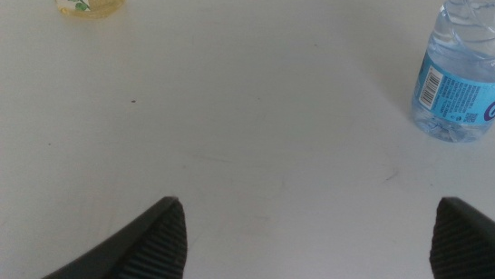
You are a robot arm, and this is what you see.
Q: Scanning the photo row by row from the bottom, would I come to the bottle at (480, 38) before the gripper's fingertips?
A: No
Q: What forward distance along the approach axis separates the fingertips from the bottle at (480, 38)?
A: 16.6 centimeters
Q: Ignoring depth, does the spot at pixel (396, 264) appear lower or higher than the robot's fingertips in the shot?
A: Lower
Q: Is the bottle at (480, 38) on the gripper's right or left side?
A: Right
